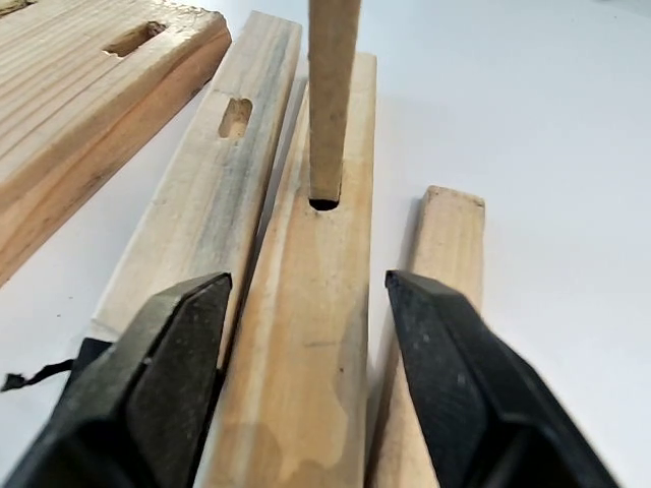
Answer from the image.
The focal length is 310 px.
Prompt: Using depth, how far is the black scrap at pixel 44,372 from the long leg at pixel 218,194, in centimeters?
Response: 8.3 cm

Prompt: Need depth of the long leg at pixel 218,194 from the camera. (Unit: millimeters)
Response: 123 mm

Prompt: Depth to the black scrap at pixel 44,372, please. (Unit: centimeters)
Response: 9.9 cm

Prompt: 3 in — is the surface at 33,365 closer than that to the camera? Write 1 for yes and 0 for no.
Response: 0

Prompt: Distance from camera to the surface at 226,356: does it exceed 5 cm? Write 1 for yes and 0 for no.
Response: 1

